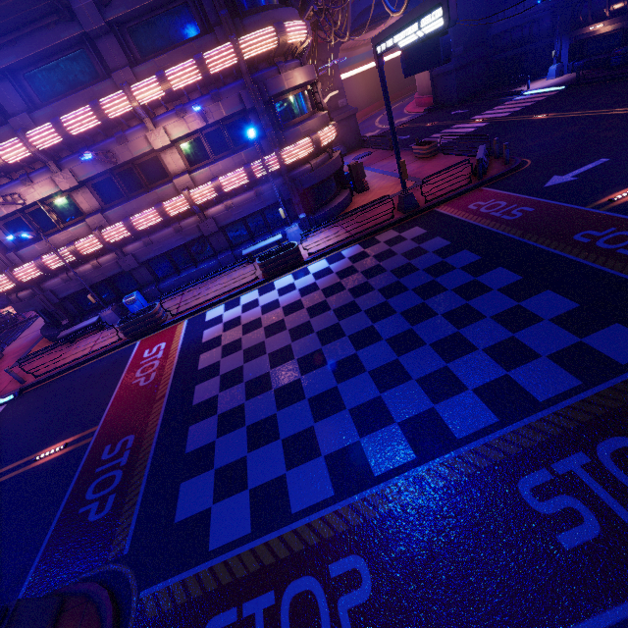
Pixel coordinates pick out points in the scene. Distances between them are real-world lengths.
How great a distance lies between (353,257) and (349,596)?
39.5 ft

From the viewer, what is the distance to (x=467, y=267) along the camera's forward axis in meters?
10.8

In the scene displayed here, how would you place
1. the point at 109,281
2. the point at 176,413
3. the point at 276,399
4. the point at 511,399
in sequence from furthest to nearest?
the point at 109,281 → the point at 176,413 → the point at 276,399 → the point at 511,399

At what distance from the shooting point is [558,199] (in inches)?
482

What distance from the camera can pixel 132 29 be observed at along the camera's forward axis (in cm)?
1400

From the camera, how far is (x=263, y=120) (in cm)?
1595

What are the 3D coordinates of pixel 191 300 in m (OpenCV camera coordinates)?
(-6.61, -0.72, 17.00)

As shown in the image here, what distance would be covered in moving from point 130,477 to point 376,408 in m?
6.96

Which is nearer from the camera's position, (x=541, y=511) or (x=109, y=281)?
(x=541, y=511)

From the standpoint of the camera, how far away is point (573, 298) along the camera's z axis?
8.10 meters

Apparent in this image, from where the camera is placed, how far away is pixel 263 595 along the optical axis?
5383 millimetres

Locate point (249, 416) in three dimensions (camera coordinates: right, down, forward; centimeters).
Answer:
(-181, 289, 886)

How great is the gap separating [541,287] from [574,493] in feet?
18.8

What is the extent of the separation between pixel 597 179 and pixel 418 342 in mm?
10951

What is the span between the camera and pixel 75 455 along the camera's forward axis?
10.2 metres

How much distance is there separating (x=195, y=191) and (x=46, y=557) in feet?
49.1

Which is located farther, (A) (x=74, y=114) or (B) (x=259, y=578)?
(A) (x=74, y=114)

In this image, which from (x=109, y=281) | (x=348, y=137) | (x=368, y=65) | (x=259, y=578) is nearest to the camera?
(x=259, y=578)

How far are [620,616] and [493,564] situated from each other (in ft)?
4.52

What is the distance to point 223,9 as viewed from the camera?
13.7 m

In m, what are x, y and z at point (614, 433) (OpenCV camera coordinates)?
(5.21, 2.07, 5.44)

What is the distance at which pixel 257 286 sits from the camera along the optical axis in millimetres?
15891
